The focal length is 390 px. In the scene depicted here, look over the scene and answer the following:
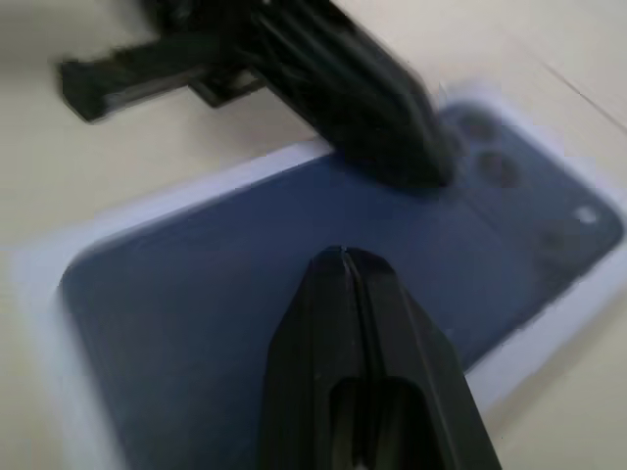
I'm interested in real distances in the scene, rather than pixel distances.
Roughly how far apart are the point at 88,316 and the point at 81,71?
6.1 centimetres

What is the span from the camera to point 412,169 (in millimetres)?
116

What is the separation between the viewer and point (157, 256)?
0.10m

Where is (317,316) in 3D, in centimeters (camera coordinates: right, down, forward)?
(0.2, 1.4, 6.6)

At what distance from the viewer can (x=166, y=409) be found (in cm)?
7.8

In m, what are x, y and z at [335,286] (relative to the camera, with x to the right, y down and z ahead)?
(0.005, 0.010, 0.073)

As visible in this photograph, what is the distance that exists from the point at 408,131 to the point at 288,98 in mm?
37

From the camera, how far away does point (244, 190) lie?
0.384ft

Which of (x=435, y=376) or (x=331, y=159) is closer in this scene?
(x=435, y=376)

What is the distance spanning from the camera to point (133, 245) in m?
0.10

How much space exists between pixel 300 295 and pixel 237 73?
0.276ft

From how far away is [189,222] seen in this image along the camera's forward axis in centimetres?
10.6

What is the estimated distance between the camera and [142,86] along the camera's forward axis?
105 mm

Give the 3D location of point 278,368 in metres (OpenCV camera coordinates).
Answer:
(-0.005, 0.022, 0.064)

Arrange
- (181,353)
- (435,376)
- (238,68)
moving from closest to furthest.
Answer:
1. (435,376)
2. (181,353)
3. (238,68)

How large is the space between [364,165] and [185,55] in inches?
2.42

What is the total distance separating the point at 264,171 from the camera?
0.406 ft

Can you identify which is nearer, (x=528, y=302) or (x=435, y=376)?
(x=435, y=376)

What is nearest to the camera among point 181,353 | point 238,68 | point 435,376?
point 435,376

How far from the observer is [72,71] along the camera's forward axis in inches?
3.80

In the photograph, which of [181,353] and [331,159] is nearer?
[181,353]

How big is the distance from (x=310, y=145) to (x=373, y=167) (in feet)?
0.09
